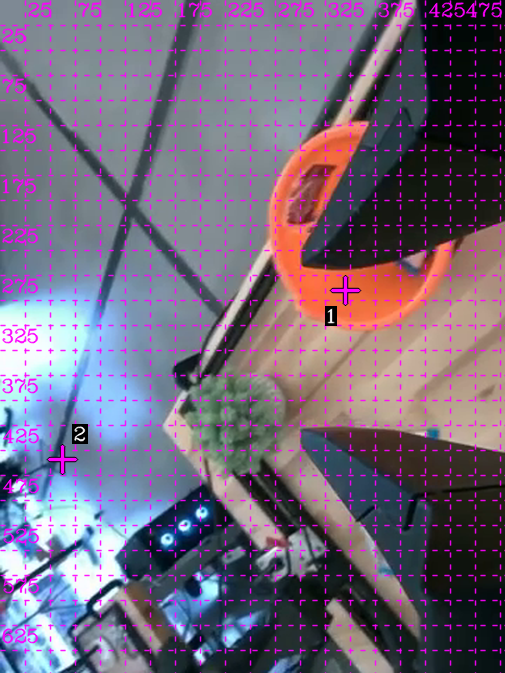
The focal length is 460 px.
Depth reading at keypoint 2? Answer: ~12.4ft.
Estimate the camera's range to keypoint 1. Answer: ~1.5ft.
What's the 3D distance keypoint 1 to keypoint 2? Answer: ~12.8ft.
